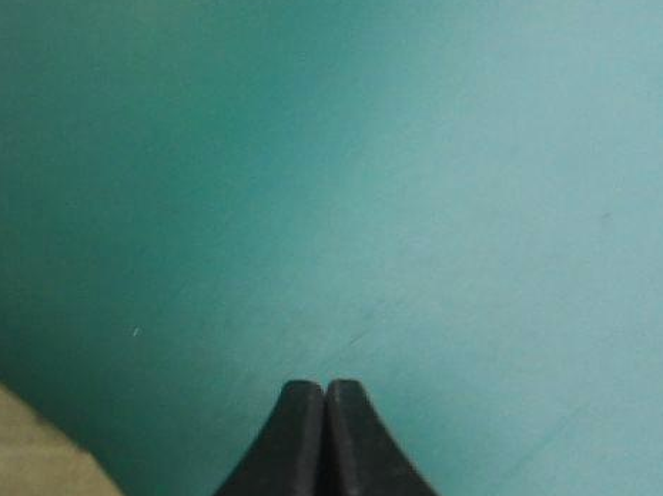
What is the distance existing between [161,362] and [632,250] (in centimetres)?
22.4

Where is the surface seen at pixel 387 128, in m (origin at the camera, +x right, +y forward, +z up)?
(0.028, 0.350, 0.059)

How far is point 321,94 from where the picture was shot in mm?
356

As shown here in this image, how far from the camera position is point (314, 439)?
0.318ft

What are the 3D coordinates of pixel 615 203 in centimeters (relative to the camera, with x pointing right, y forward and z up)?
(13.3, 33.5, 2.1)

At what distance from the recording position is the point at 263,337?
0.327m

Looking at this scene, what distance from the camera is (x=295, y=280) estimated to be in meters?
0.333

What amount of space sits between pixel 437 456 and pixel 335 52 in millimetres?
204

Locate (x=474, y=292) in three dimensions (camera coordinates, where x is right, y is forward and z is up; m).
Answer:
(0.066, 0.327, -0.021)

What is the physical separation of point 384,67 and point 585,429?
7.70 inches

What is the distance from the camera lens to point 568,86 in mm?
351

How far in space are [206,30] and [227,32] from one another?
0.011m

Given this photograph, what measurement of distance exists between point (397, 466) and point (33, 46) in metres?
0.354

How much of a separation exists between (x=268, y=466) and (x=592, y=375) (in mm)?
259

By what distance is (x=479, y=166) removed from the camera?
0.343 m

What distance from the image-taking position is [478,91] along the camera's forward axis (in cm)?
35.3

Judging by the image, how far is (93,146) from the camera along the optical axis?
1.169 ft

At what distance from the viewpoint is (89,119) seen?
36.0 centimetres
